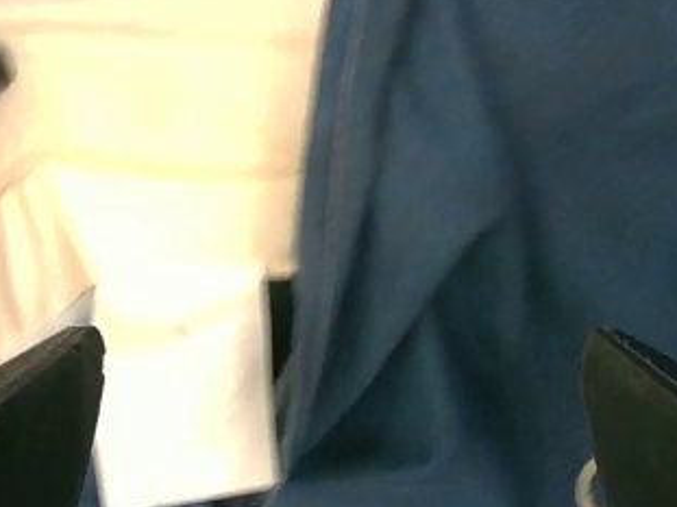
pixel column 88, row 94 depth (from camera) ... 22.3 centimeters
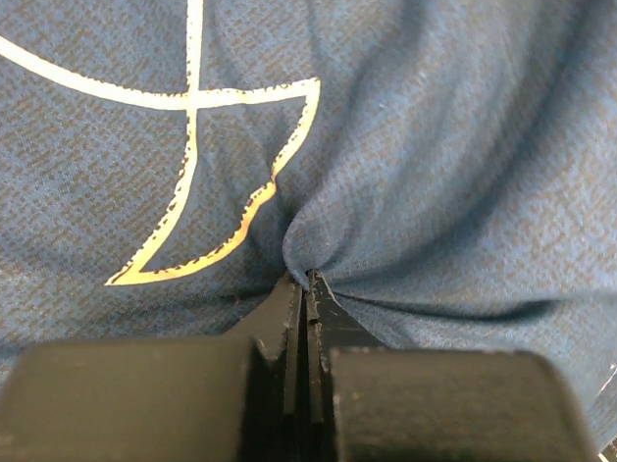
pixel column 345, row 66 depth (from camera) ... 13.0 centimeters
